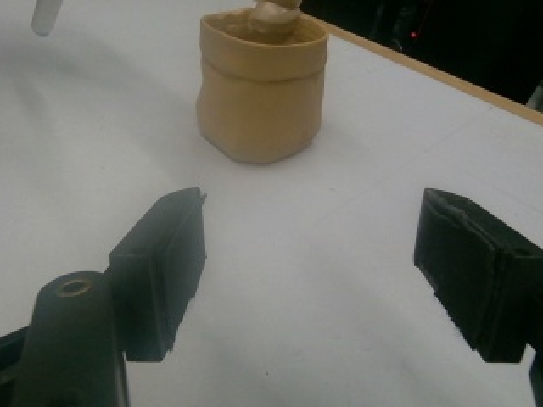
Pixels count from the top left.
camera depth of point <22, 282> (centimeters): 15.9
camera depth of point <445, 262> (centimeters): 8.6
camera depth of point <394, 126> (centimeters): 30.9
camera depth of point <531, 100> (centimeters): 138.4
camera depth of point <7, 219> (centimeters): 18.3
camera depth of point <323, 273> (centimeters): 18.2
